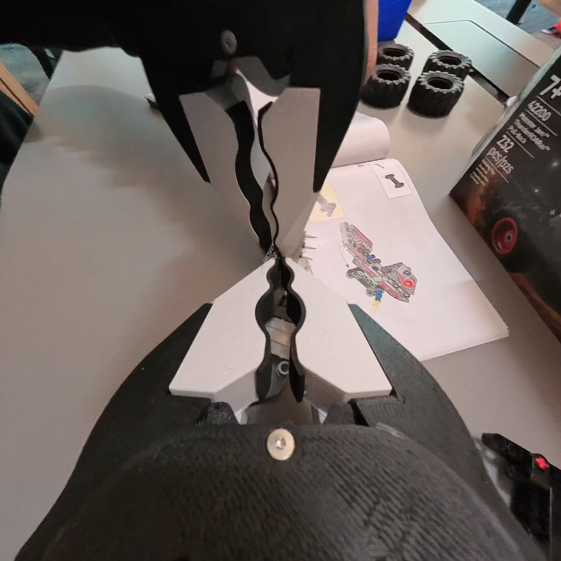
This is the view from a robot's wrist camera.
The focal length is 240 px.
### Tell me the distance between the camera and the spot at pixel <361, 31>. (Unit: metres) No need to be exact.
0.07 m.

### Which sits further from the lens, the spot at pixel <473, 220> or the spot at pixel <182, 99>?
The spot at pixel <473, 220>.

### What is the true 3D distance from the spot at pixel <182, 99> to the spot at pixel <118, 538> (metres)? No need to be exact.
0.14 m.

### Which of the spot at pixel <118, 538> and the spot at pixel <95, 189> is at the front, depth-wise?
The spot at pixel <118, 538>.

